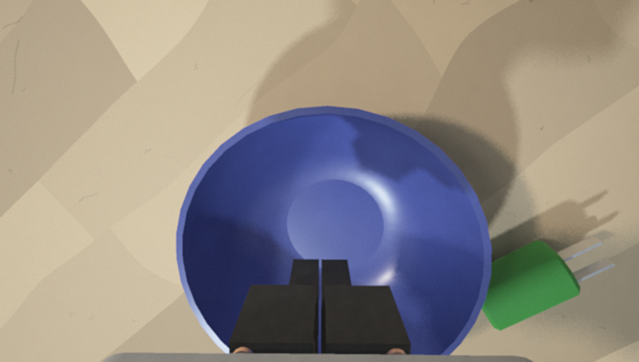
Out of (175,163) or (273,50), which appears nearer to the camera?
(273,50)

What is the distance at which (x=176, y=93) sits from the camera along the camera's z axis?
0.208 metres

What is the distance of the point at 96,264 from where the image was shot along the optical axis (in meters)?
0.241

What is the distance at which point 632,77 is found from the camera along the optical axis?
0.597 ft

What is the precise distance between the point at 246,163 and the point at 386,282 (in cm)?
10.0

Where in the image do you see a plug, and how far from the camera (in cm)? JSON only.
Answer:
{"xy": [536, 280], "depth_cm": 17.9}

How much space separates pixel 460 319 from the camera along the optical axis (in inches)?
6.77

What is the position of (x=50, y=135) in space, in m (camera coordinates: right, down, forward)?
(-0.155, -0.026, 0.223)

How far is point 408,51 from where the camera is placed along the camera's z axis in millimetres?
190

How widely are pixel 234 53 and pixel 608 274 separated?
0.229 metres

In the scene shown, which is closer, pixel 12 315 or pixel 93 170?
pixel 93 170

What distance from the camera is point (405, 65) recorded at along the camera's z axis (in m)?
0.192

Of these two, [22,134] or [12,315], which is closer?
[22,134]

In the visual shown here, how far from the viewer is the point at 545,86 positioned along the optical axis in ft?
0.614

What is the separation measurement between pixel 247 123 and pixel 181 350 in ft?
0.508

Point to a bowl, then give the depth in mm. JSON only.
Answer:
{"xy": [336, 213], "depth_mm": 211}

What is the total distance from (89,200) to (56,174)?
0.024 meters

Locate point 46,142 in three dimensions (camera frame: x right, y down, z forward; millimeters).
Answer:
(-158, -22, 224)

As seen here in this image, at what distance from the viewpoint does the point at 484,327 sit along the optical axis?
0.222m
